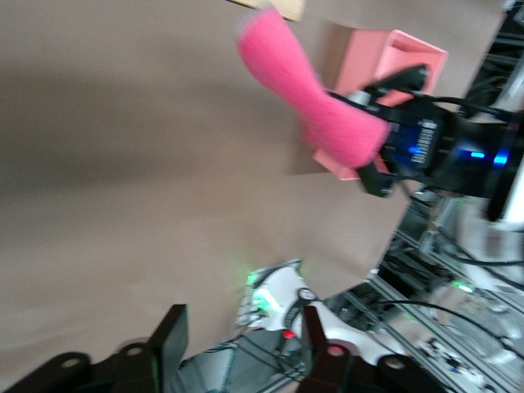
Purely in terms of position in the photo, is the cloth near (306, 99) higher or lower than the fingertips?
Higher.

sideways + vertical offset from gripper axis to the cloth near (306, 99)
Right 4.0 cm; up 12.8 cm.

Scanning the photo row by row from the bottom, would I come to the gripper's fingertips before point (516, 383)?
No.

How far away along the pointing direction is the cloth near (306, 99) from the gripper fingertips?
Approximately 7.4 cm.

